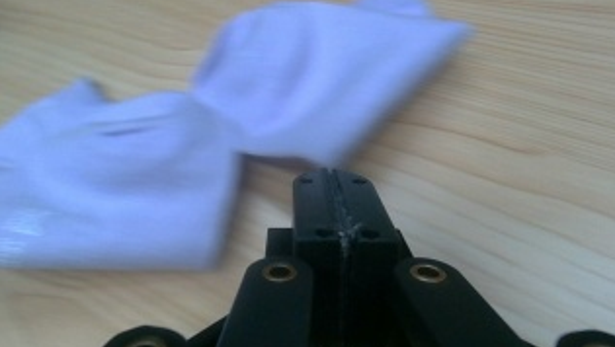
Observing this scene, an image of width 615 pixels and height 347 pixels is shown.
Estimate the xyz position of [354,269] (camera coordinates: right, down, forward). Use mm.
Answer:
(8, 18, 77)

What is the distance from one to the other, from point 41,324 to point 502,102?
0.187 metres

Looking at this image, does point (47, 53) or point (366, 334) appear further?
point (47, 53)

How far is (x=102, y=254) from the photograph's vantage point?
5.75 inches

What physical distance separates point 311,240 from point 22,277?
13.2 centimetres

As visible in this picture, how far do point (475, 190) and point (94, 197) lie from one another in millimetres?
141

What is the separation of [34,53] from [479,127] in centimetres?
22.1

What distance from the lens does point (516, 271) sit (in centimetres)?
13.3

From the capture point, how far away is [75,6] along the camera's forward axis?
235 millimetres

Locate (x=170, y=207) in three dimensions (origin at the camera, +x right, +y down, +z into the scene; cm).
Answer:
(-5.0, 1.3, 15.3)

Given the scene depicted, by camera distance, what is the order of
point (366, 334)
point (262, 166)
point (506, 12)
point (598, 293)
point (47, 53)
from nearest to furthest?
point (366, 334) < point (598, 293) < point (262, 166) < point (506, 12) < point (47, 53)

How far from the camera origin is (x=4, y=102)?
0.201 m

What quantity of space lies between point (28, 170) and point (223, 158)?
8.3 cm

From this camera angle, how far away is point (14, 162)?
0.172 m

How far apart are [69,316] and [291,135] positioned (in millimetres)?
102

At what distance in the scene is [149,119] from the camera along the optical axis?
0.173 m

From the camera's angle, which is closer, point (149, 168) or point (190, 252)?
point (190, 252)

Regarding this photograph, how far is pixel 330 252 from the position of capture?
0.078 meters

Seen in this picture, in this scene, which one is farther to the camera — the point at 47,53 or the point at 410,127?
the point at 47,53

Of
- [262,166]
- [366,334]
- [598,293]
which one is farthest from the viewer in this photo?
[262,166]

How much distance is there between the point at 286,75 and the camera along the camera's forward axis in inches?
6.88

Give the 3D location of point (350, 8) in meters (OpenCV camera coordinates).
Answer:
(0.018, -0.069, 0.182)

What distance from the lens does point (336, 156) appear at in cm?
15.9
